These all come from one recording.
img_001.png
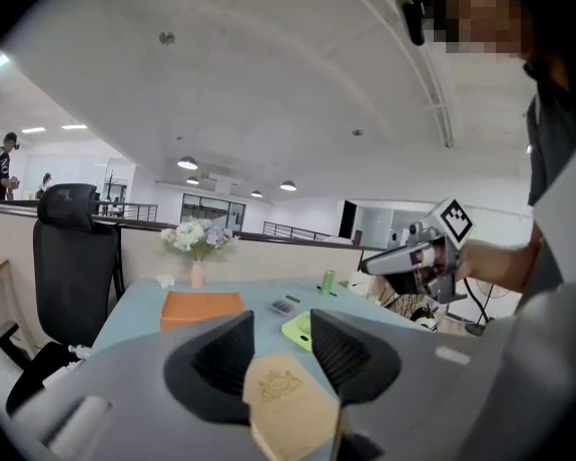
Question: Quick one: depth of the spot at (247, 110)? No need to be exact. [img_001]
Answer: 274cm

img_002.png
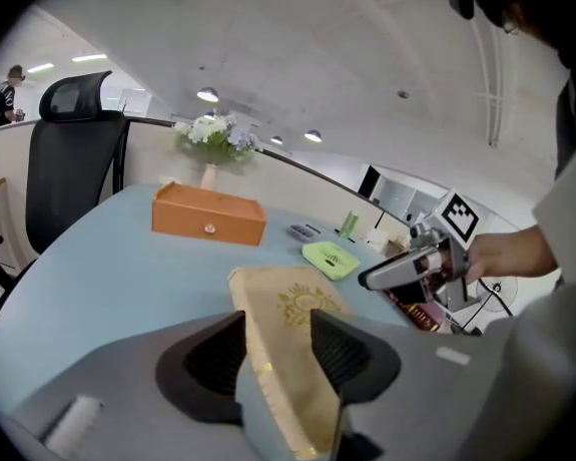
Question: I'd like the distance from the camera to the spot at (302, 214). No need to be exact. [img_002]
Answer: 88cm

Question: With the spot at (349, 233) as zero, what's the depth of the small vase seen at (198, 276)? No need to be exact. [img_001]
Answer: -475cm

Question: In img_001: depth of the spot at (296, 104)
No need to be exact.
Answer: 255cm

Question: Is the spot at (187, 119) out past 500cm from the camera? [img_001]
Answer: no

